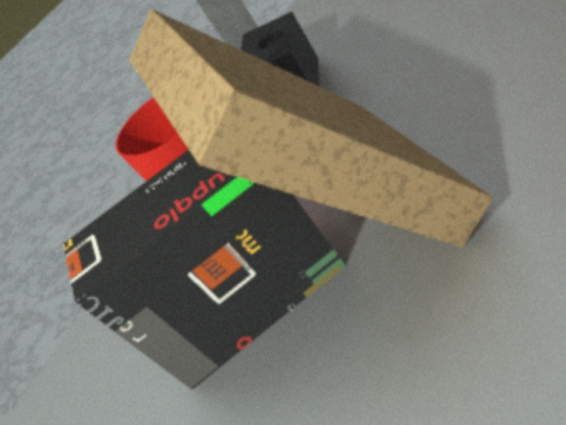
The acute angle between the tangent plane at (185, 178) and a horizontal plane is 0°.
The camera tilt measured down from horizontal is 38°.
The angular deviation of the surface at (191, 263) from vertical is 0°.
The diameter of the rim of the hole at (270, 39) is 0.9 inches.
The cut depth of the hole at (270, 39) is 0.3 inches.
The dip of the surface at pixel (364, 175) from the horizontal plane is 90°.
